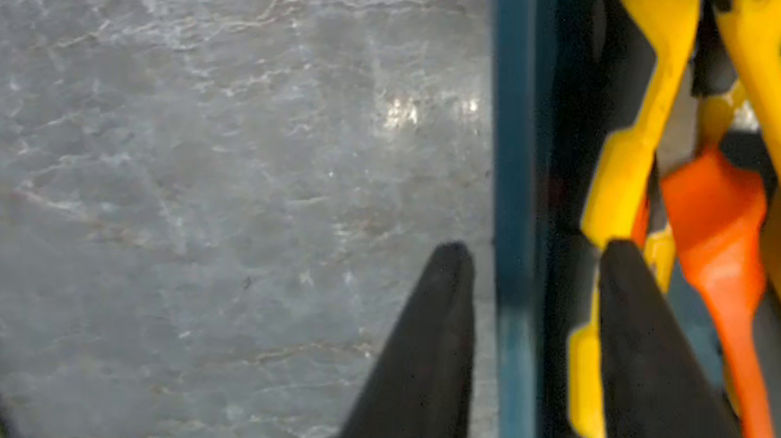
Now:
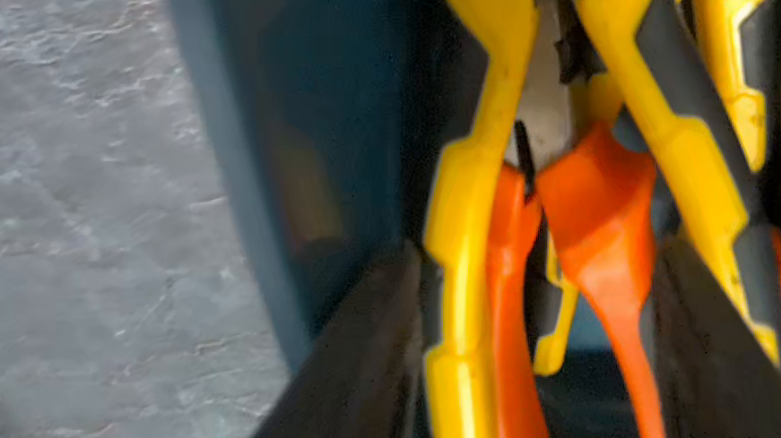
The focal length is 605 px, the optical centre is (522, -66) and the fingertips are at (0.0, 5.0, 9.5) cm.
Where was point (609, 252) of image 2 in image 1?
[730, 252]
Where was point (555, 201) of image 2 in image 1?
[680, 203]
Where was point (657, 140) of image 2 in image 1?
out of view
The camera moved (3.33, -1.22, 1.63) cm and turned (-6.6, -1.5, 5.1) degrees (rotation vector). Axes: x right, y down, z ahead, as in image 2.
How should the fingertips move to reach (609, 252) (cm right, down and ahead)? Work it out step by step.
Same point in image 1: (730, 252)
Lens distortion: small
With the camera's turn undone = (730, 252) rotated by (6.6, 1.5, -5.1) degrees = (760, 151)
Parallax in x = 760 - 609 = 151 px
Pixels from centre = 760 - 522 = 238 px
Depth = (focal length * move right - pixels from centre * move ahead) / parallax = (605 * 3.33 - 238 * 1.63) / 151 = (2014.65 - 387.94) / 151 = 1626.71 / 151 = 10.8 cm
Right of the camera ~ 1.5 cm
Down from the camera ~ 5.3 cm
From the fingertips = (right, down, depth) - fingertips = (1.5, 5.3, 10.8) - (0.0, 5.0, 9.5) = (1.5, 0.3, 1.3) cm
Would closing now pinch that exact spot? maybe
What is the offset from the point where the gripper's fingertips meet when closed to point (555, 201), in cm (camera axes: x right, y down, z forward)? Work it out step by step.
Same point in image 1: (680, 203)
Lens distortion: small
With the camera's turn undone = (680, 203) rotated by (6.6, 1.5, -5.1) degrees = (710, 110)
Parallax in x = 710 - 555 = 155 px
Pixels from centre = 710 - 522 = 188 px
Depth = (focal length * move right - pixels from centre * move ahead) / parallax = (605 * 3.33 - 188 * 1.63) / 155 = (2014.65 - 306.44) / 155 = 1708.21 / 155 = 11.0 cm
Right of the camera ~ 0.6 cm
Down from the camera ~ 4.6 cm
From the fingertips = (right, down, depth) - fingertips = (0.6, 4.6, 11.0) - (0.0, 5.0, 9.5) = (0.6, -0.4, 1.5) cm
Would closing now pinch that exact spot? no
